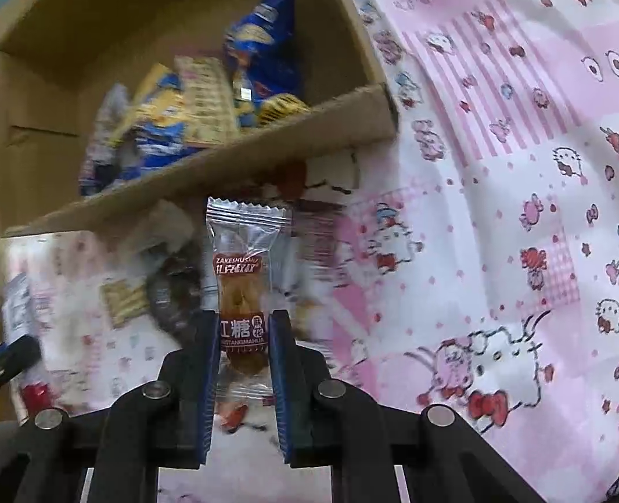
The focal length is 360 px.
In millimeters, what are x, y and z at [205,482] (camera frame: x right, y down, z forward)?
(-61, 156, 195)

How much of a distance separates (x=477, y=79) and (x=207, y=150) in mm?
161

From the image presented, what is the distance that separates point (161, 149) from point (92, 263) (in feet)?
0.485

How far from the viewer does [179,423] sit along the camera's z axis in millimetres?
70

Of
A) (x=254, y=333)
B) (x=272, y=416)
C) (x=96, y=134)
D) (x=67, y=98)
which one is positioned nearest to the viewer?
(x=254, y=333)

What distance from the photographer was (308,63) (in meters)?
0.207

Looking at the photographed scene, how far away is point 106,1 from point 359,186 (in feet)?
0.803

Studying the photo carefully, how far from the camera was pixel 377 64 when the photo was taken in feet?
0.359

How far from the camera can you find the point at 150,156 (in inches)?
7.53

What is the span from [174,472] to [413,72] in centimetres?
30.7

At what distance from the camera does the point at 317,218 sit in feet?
0.684

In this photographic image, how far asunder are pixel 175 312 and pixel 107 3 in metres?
0.251

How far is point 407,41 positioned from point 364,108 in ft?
0.380

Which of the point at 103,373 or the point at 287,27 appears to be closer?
the point at 287,27

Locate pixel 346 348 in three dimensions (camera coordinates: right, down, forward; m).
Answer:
(0.021, 0.052, 0.187)

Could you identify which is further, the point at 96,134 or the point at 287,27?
the point at 96,134

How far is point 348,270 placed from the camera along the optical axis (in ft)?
0.643

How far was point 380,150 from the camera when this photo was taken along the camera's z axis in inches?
7.96

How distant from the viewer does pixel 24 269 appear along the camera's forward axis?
31.3 centimetres

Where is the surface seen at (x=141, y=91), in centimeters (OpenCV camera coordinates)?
(-12.2, -12.0, 22.6)

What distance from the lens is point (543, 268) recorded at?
0.510ft

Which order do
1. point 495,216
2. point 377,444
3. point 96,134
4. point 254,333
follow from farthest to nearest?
point 96,134 → point 495,216 → point 254,333 → point 377,444

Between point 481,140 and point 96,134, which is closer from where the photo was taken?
point 481,140
